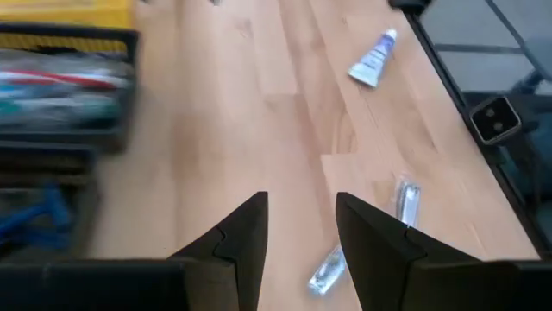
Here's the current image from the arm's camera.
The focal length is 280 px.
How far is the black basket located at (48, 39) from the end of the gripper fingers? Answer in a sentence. The black basket located at (48, 39) sits 28 cm from the gripper's fingertips.
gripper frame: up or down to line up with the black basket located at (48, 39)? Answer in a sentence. For pointing at the black basket located at (48, 39), the required vertical shift in the gripper's own frame is up.
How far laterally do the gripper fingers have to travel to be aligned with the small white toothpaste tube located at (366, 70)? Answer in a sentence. Measured sideways from the fingers, the position of the small white toothpaste tube located at (366, 70) is 10 cm right.
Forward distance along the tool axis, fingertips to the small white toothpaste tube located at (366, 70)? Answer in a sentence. To be level with the small white toothpaste tube located at (366, 70), the gripper must still advance 26 cm.
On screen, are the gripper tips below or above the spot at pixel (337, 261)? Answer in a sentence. The gripper tips appear above the spot at pixel (337, 261) in the shot.
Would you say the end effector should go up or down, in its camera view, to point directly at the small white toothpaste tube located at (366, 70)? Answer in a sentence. For pointing at the small white toothpaste tube located at (366, 70), the required shift in the wrist image is up.
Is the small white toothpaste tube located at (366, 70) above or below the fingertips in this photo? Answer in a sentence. The small white toothpaste tube located at (366, 70) appears above the fingertips in the photo.
